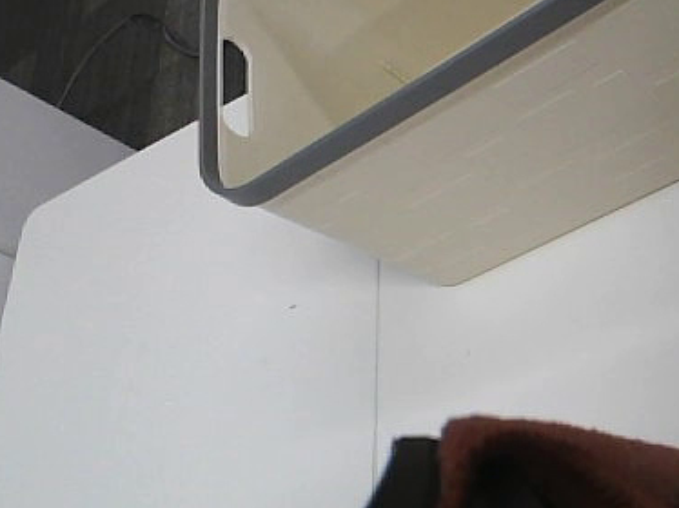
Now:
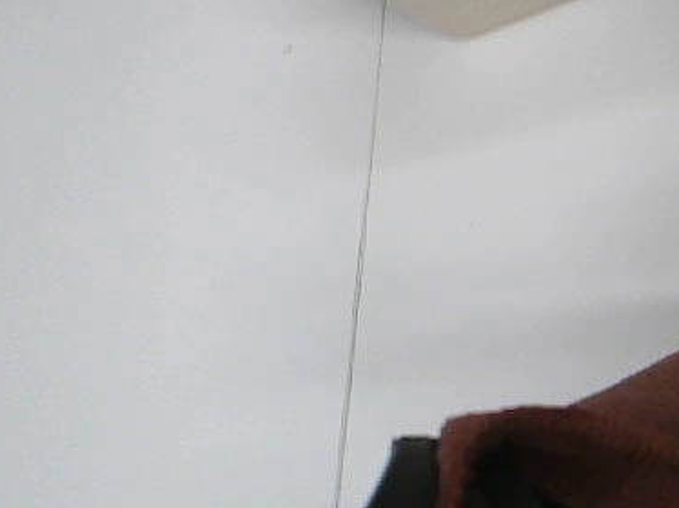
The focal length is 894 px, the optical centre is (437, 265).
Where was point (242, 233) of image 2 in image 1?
[257, 489]
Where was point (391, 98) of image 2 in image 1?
[392, 344]
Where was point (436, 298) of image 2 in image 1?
out of view
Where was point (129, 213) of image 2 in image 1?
[146, 478]
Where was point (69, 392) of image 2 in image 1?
out of view
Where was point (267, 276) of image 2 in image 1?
out of view
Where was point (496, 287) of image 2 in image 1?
out of view
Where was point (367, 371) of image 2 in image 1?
out of view
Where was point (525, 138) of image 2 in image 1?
[522, 373]
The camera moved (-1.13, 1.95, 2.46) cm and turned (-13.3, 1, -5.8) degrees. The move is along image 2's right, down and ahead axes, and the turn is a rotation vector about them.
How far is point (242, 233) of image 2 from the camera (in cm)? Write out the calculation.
Match in image 1: (257, 489)
Lens distortion: small
With the camera's turn undone = (257, 489) rotated by (13.3, -1, 5.8) degrees = (235, 258)
Shift in y = 258 - 233 = 25 px
Pixels from centre = 258 - 265 = -7 px
Depth = (focal length * move down - pixels from centre * move ahead) / shift = (894 * 1.95 - (-7) * 2.46) / 25 = (1743.3 - (-17.22)) / 25 = 1760.52 / 25 = 70.4 cm
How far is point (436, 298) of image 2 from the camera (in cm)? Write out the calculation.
Match in image 1: out of view, so can't triangulate
Depth: about 59.4 cm
